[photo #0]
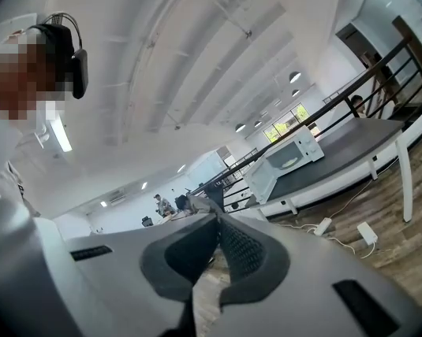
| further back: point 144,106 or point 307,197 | Point 144,106 |
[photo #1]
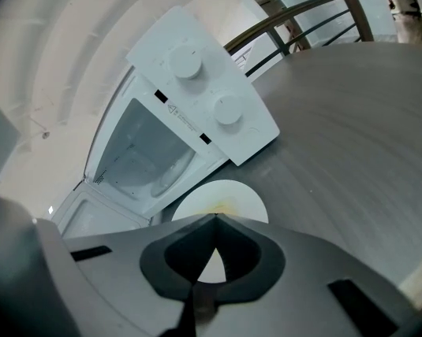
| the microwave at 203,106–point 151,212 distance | 37 cm |
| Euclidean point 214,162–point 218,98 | 14 cm |
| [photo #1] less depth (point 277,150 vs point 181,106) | Point 181,106 |
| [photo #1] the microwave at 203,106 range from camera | 15 cm |
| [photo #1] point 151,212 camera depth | 37 cm |
